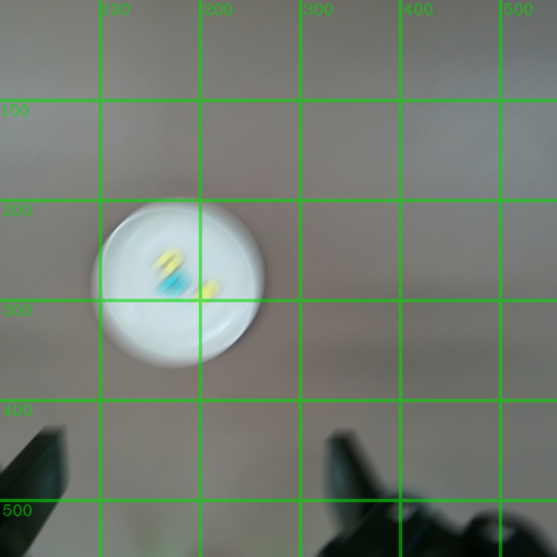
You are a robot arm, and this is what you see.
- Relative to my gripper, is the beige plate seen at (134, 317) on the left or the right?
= left
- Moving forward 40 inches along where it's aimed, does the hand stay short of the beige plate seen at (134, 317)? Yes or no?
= No.
